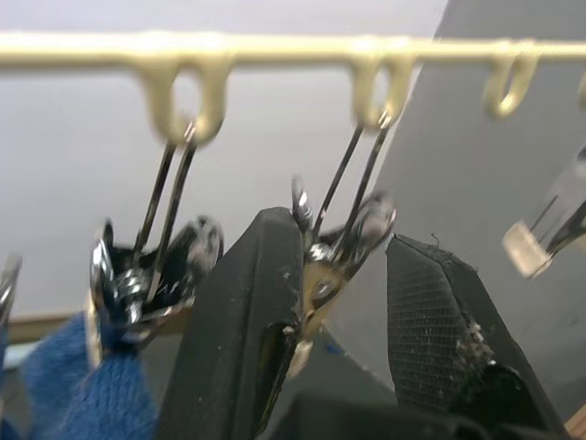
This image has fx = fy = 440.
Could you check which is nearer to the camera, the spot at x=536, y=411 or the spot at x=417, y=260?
The spot at x=536, y=411
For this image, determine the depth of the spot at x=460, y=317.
2.8 inches
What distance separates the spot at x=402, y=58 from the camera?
4.3 inches
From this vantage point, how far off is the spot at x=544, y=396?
2.5 inches
